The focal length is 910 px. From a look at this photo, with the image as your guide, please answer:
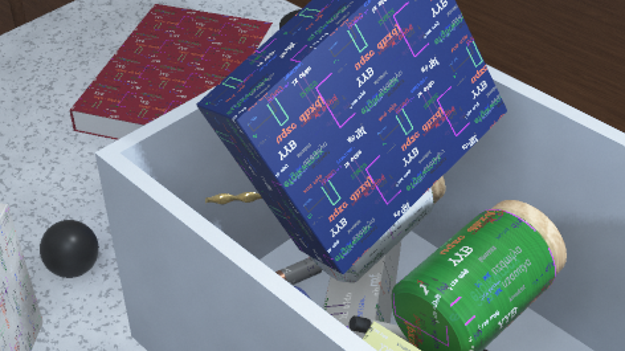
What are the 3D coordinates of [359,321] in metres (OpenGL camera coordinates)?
(0.036, -0.111, -0.694)

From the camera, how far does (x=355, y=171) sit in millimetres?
645

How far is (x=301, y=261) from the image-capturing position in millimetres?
874

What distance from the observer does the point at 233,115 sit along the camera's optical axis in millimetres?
589

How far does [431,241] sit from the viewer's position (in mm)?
917

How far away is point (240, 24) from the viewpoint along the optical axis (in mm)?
1173

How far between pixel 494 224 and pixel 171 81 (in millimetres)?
524

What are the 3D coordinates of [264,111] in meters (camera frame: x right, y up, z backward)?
(-0.031, 0.041, -0.592)

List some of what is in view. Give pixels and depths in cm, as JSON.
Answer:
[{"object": "box", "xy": [358, 103], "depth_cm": 63.2}, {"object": "jar", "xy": [478, 282], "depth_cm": 64.0}, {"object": "ball", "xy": [69, 248], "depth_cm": 84.7}, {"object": "book", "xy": [164, 68], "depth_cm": 109.9}]

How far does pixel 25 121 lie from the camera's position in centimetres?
107.0

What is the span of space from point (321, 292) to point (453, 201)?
0.151 meters

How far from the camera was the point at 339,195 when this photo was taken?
0.642m

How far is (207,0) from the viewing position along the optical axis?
1.277m
